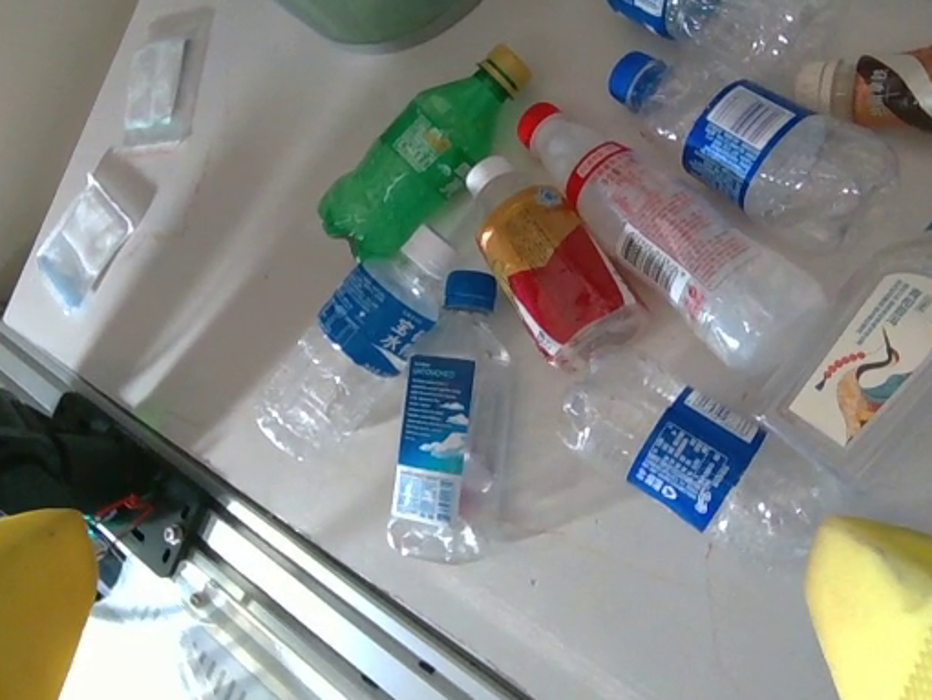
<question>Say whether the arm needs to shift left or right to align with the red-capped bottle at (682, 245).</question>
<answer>right</answer>
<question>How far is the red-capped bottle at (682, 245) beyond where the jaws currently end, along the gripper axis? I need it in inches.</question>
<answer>10</answer>
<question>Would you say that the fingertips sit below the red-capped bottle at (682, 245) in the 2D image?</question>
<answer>yes</answer>
